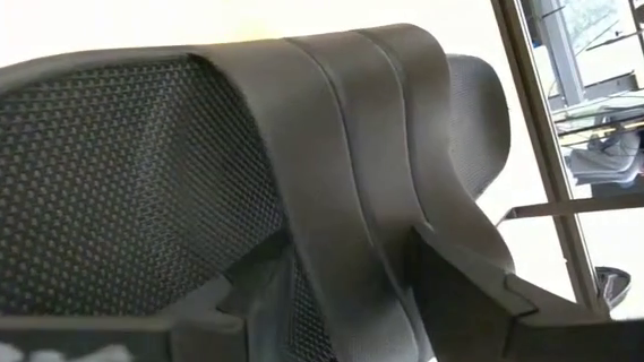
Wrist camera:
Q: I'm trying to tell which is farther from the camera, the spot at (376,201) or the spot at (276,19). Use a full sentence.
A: Of the spot at (376,201) and the spot at (276,19), the one with the larger depth is the spot at (276,19).
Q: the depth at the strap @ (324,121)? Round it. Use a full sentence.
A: The strap @ (324,121) sits 0.09 m from the camera.
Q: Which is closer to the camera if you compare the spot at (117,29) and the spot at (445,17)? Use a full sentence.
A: Of the spot at (117,29) and the spot at (445,17), nearest the camera position is the spot at (117,29).
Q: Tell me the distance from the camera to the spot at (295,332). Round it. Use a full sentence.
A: The spot at (295,332) sits 0.09 m from the camera.
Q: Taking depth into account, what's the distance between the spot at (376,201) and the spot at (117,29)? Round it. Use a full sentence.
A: In the real scene, the spot at (376,201) and the spot at (117,29) are separated by 0.09 m, point to point.
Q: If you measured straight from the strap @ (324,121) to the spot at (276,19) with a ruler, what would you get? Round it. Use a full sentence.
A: The 3D distance between the strap @ (324,121) and the spot at (276,19) comes to 0.09 m.
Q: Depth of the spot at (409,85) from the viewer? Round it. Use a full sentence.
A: Seen from the camera, the spot at (409,85) lies at a depth of 0.11 m.
